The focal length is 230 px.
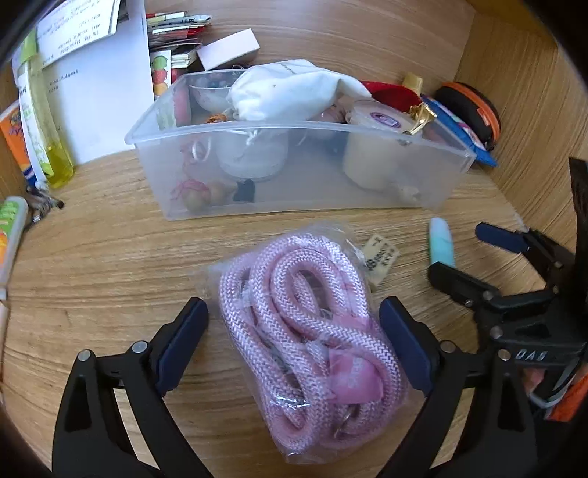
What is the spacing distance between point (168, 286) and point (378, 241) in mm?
143

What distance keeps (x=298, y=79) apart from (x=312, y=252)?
0.390 ft

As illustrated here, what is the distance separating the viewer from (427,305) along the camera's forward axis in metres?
0.136

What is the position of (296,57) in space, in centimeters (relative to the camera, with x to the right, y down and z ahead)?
(0.4, -28.2, 27.1)

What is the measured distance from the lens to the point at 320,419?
0.064 m

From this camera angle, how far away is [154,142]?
0.095 metres

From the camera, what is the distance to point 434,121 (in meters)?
0.173

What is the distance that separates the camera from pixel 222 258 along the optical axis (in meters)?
0.139

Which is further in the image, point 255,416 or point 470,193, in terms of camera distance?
point 470,193

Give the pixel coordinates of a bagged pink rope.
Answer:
(308,327)

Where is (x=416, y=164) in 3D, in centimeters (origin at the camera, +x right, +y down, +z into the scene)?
(9.1, -5.5, 14.4)

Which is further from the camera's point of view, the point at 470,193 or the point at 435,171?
the point at 470,193

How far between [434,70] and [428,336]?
0.512 m

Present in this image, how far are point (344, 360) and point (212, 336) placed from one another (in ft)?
0.232

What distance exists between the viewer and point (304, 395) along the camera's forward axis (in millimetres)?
72

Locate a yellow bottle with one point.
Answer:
(40, 121)

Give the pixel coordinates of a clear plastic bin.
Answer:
[294,191]

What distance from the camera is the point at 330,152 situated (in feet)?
0.417

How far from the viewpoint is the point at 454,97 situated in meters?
0.281

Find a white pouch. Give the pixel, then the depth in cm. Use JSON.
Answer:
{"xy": [290, 91], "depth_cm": 13.1}

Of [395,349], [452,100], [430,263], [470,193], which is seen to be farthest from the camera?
[452,100]
